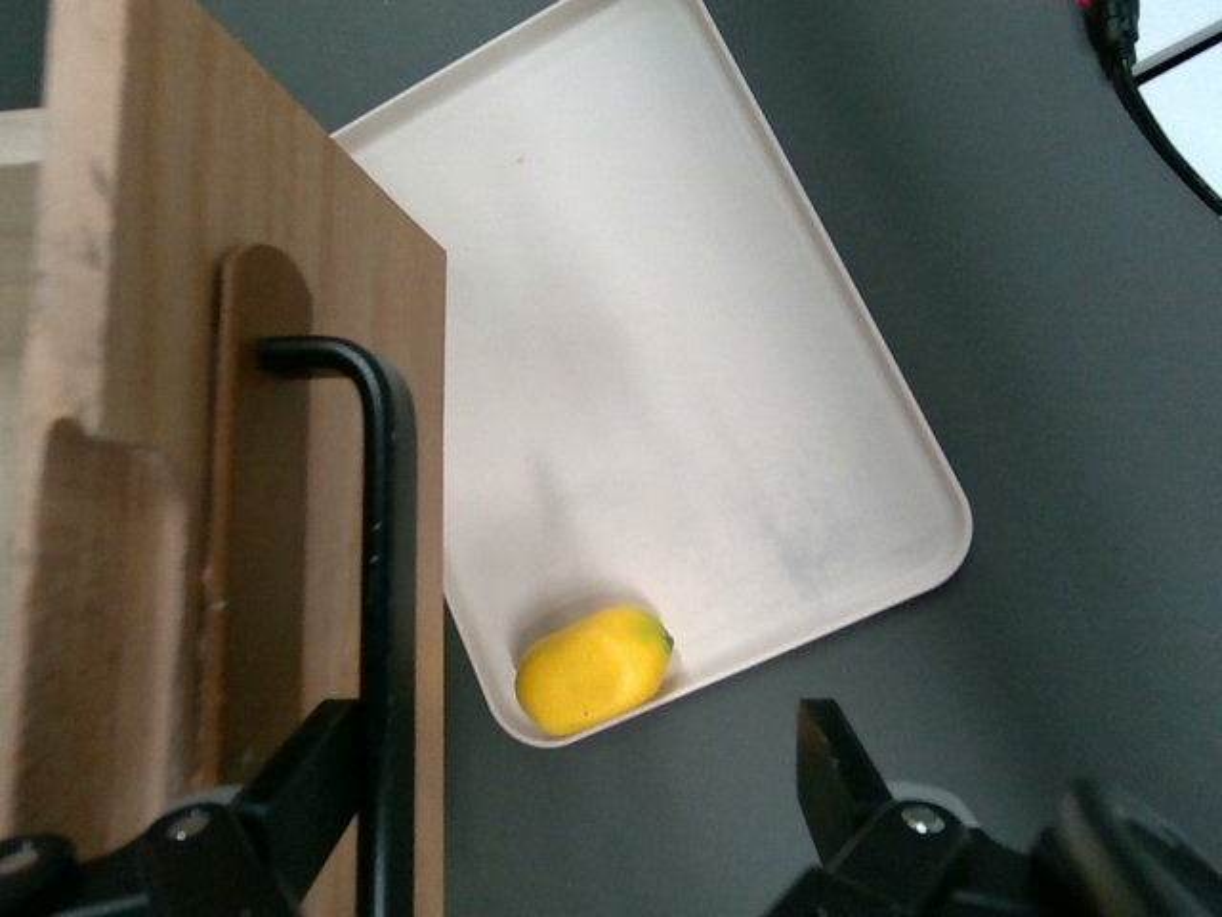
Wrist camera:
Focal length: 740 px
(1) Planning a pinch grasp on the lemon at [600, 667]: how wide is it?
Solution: ~4.8 centimetres.
